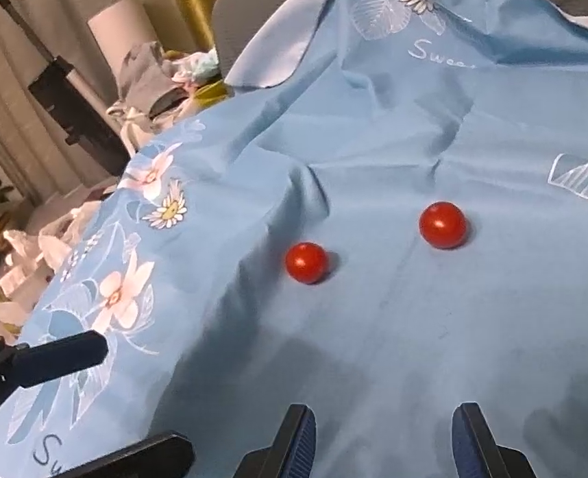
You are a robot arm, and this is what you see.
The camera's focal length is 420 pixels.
Q: Is the spot at pixel (138, 372) nearer the camera than the spot at pixel (218, 50) is?
A: No B: Yes
A: B
Q: Is the spot at pixel (511, 461) nearer the camera than the spot at pixel (550, 161) is?
A: Yes B: No
A: A
Q: Is the spot at pixel (26, 311) nearer the camera than the spot at pixel (448, 355) is?
A: Yes B: No
A: B
Q: What's the camera depth reading for the spot at pixel (343, 426)?
A: 11.8 inches B: 8.0 inches C: 17.4 inches
A: B
Q: How long would a straight line from the spot at pixel (138, 372) to the spot at pixel (343, 426) be?
A: 3.7 inches B: 6.6 inches
A: B
Q: distance the spot at pixel (218, 50) and the spot at pixel (550, 161)
A: 87.6 inches B: 24.0 inches C: 37.0 inches D: 56.9 inches
A: B
Q: distance the spot at pixel (511, 461) and the spot at pixel (448, 355)
A: 5.6 inches B: 2.9 inches C: 20.6 inches D: 10.7 inches
A: A
